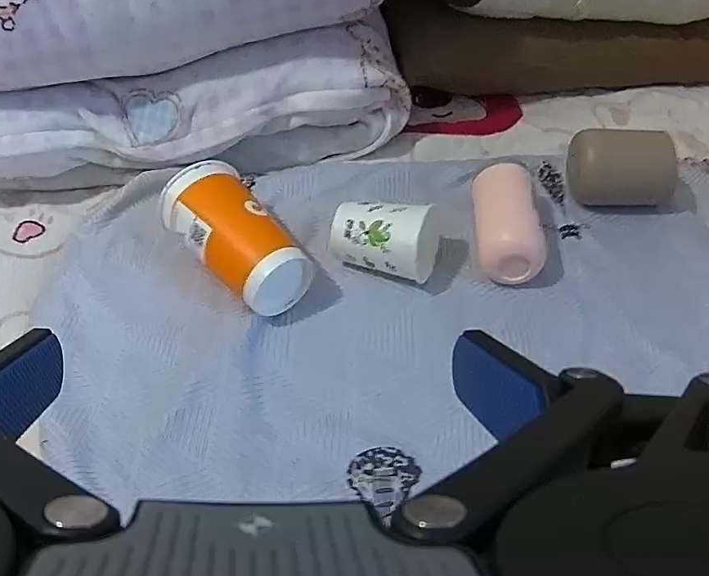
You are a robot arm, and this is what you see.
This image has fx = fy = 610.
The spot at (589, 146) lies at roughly 552 millimeters from the camera.
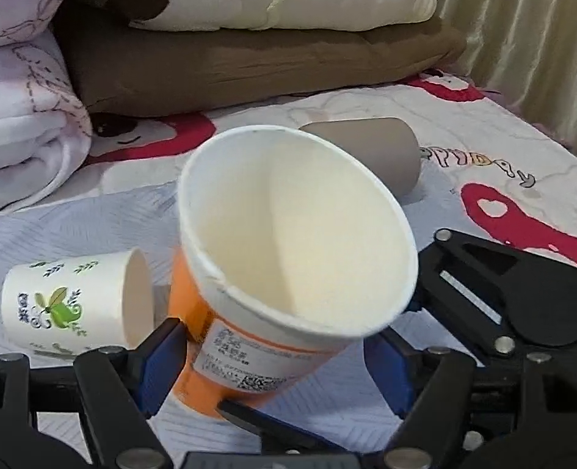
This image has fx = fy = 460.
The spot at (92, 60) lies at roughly 447 millimeters from the camera.
